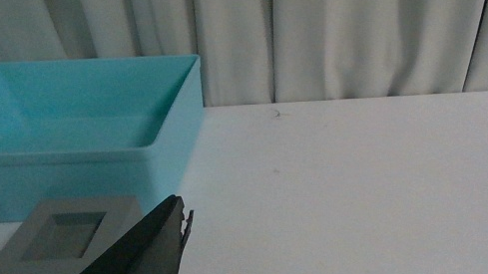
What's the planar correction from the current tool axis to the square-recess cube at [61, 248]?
209 mm to the left, 202 mm down

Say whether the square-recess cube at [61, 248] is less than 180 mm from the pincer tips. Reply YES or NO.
NO

